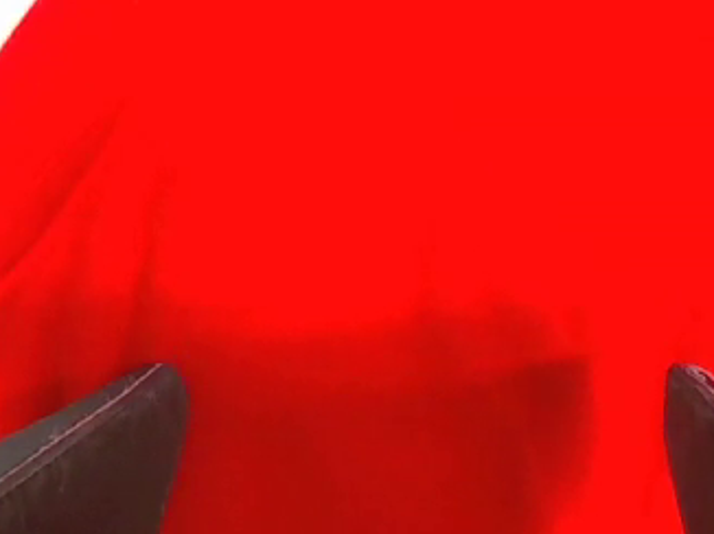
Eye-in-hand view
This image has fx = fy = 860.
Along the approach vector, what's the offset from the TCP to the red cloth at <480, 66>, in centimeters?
Close to 4.8 centimeters.
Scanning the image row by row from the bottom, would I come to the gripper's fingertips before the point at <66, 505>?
No.
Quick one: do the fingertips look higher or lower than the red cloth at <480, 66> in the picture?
In the picture, the fingertips appear lower than the red cloth at <480, 66>.
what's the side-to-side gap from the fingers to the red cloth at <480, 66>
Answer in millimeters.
From here, 11 millimeters right.
